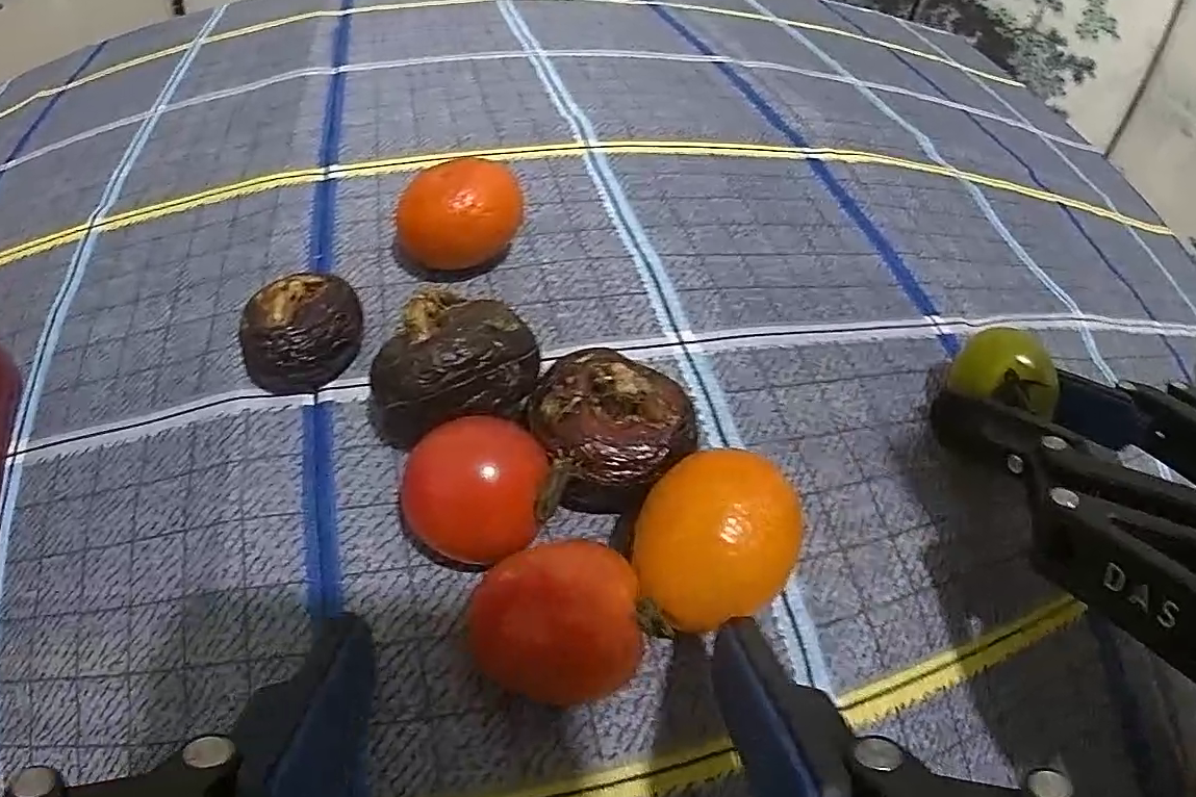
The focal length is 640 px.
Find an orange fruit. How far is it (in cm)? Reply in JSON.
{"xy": [720, 525], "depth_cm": 11.6}
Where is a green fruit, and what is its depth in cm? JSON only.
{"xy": [1003, 361], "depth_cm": 14.9}
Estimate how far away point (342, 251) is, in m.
0.19
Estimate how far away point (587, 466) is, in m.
0.14
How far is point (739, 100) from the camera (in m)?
0.28
